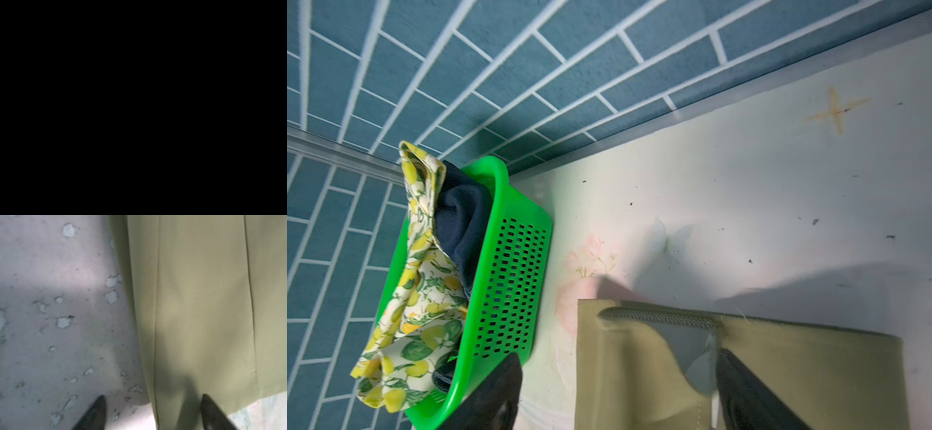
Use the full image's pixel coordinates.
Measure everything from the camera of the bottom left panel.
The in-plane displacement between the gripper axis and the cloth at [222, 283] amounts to 48mm to the right and 55mm up.
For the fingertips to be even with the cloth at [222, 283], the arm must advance 39mm.
